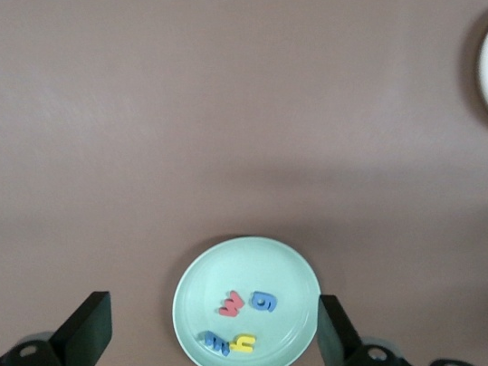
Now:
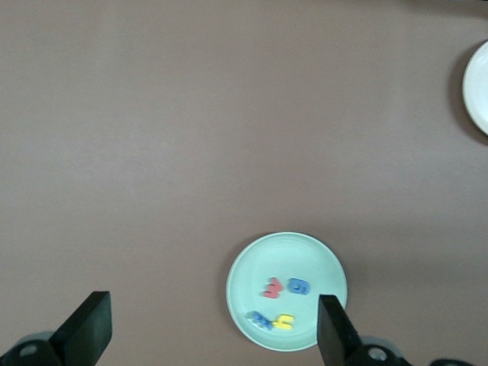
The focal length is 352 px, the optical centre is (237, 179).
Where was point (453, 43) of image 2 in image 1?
out of view
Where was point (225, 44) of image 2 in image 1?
out of view
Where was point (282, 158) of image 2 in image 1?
[249, 139]
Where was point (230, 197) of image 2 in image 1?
[179, 189]
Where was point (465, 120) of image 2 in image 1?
[476, 99]
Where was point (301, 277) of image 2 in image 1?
[266, 290]
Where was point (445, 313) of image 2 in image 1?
[430, 327]
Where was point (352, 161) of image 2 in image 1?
[338, 147]
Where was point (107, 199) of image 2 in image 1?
[7, 189]
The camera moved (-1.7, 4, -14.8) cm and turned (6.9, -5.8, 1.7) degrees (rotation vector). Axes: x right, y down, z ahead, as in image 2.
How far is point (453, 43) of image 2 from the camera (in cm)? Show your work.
In image 1: out of view, so can't triangulate
Estimated depth ≈ 62.7 cm
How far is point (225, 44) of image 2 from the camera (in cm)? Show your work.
In image 1: out of view, so can't triangulate
Estimated depth ≈ 61.6 cm
